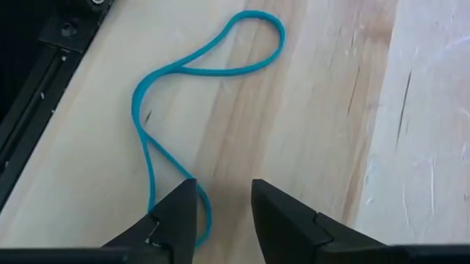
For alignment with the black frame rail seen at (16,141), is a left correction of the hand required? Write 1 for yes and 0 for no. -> 1
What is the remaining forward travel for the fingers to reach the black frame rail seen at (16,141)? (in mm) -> 17 mm or so.
